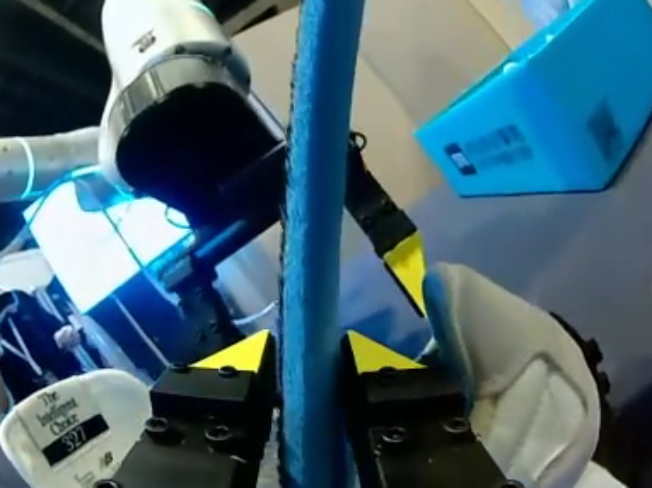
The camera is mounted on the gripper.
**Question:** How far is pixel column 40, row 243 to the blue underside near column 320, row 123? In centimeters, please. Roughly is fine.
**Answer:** 203 centimeters

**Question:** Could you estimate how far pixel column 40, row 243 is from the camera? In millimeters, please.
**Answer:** 1451 millimeters

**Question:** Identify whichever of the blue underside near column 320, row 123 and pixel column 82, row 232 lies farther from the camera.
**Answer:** pixel column 82, row 232

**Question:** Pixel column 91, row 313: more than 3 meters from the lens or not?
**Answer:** no

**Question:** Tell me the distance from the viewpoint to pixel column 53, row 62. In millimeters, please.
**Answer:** 2740 millimeters

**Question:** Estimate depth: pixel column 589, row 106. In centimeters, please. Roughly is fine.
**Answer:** 25 centimeters

